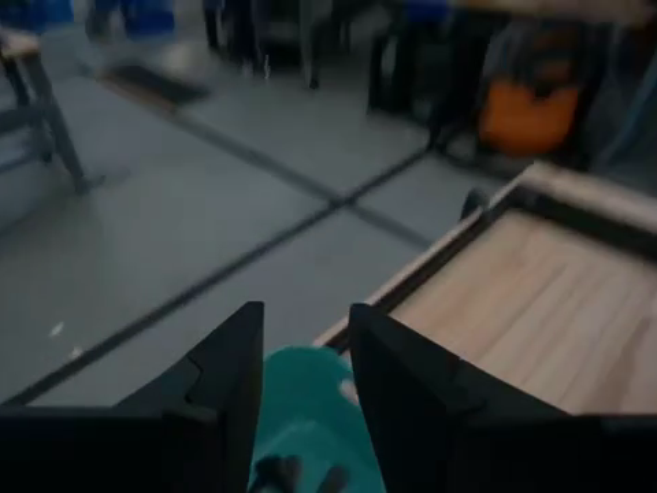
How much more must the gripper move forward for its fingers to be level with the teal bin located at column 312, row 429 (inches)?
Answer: 12.2
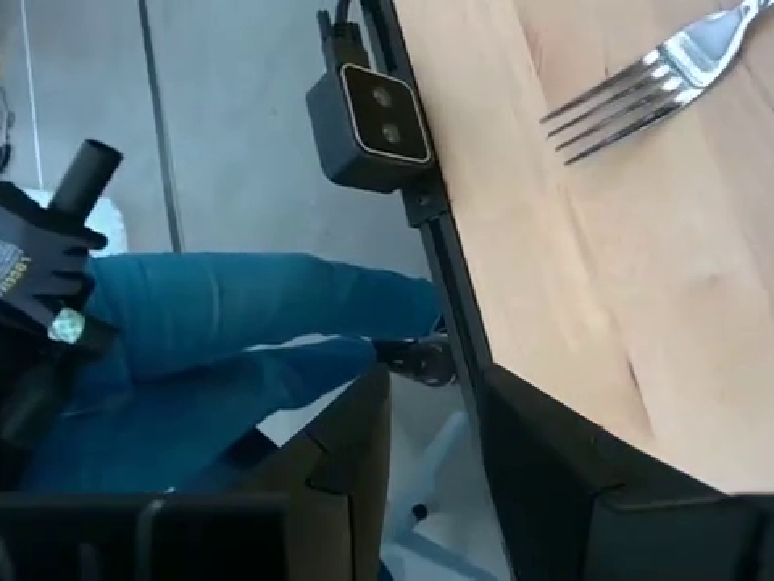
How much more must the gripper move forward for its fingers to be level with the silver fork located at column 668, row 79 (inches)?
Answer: 3.7
